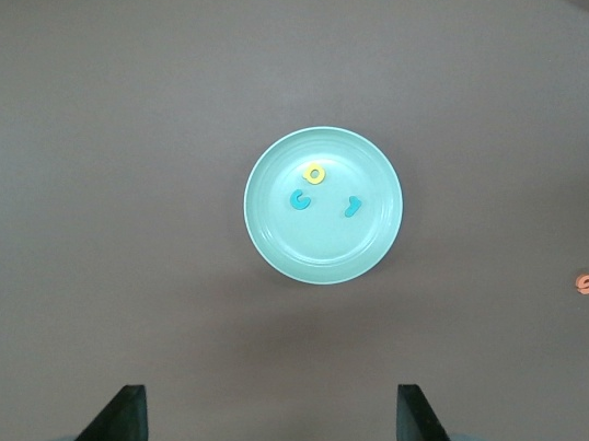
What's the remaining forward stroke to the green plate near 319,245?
392 millimetres.
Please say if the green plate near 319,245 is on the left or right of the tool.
Right.
